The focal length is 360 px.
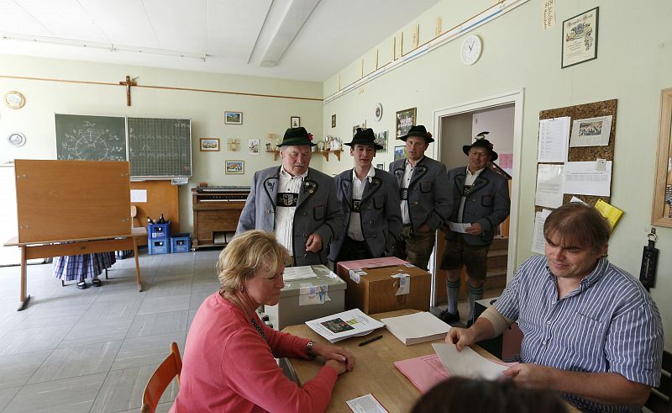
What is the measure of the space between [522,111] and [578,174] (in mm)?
666

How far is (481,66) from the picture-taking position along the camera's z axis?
3.07m

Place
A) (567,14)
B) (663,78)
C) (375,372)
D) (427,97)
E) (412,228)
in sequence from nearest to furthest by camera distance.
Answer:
(375,372) < (663,78) < (567,14) < (412,228) < (427,97)

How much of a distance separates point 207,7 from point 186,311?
318 centimetres

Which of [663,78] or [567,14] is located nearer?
[663,78]

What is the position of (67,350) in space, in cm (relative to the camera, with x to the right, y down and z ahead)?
(-214, 115, 287)

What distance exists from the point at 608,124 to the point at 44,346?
14.3ft

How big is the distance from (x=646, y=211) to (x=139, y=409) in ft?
10.3

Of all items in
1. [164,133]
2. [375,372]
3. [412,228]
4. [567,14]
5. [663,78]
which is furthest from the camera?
[164,133]

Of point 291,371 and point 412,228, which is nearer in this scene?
point 291,371

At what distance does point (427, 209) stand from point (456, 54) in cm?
148

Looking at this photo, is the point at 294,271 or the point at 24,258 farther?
the point at 24,258

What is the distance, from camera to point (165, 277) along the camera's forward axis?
4.80m

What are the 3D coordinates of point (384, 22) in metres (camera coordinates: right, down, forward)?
(0.55, -2.08, 4.07)

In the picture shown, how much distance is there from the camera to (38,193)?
11.8ft

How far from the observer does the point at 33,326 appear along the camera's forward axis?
3.29 m

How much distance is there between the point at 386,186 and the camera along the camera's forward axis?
2.87 meters

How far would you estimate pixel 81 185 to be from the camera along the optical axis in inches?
149

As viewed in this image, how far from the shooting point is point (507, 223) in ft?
16.0

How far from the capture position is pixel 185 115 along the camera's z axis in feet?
20.8

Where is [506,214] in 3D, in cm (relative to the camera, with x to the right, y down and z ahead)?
(147, 7, 311)

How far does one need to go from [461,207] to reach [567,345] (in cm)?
216

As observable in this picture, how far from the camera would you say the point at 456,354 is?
129 centimetres
